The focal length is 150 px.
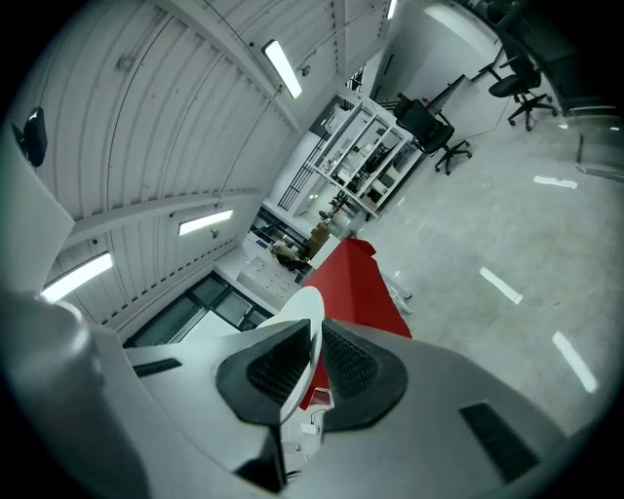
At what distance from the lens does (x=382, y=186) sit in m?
2.342

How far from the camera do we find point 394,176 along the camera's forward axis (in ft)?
7.376

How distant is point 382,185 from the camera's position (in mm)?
2338

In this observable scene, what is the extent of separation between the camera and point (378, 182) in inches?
92.15

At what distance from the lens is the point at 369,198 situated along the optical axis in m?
2.480

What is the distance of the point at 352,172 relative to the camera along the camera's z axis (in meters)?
2.339

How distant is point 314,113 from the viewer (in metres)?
2.511
